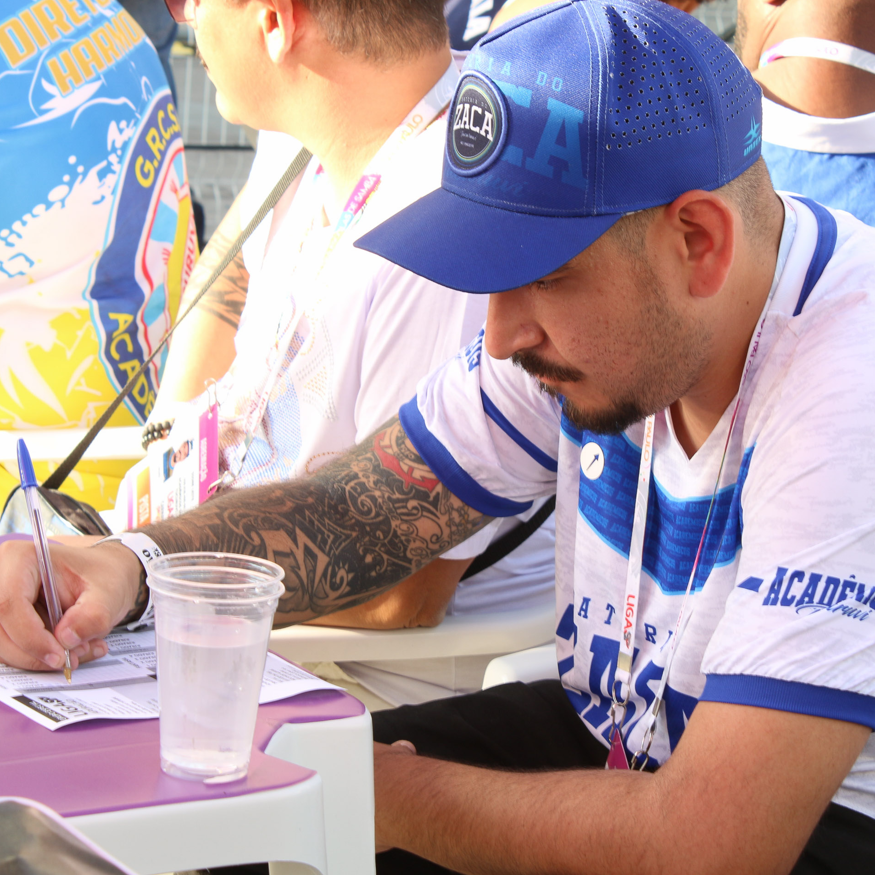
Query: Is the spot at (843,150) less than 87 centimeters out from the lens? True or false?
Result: false
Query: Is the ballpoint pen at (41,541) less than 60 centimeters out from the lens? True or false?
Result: false
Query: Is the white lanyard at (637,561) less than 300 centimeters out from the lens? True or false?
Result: true
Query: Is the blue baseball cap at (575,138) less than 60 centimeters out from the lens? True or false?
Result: false
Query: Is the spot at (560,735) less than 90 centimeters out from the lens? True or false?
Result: false
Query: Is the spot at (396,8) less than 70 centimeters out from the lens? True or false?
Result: false
